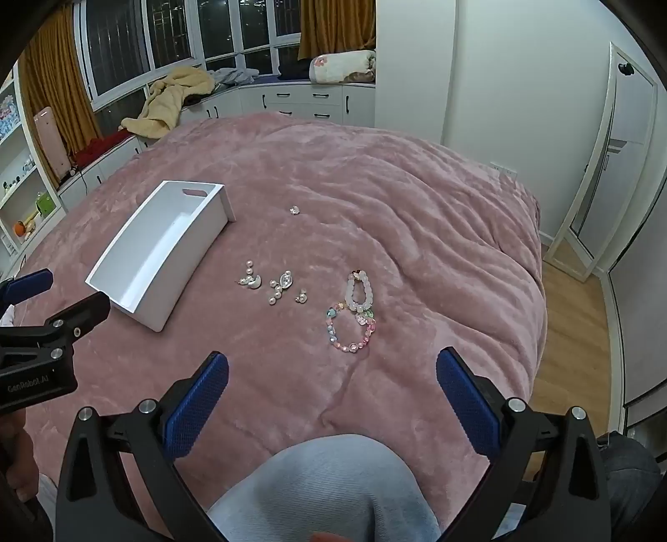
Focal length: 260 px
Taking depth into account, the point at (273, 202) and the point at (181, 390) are 517mm apart.
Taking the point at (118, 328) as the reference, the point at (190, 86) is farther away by 1092mm.
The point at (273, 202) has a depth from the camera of 542mm.
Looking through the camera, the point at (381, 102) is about 1101mm away.
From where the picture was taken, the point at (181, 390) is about 74mm away.
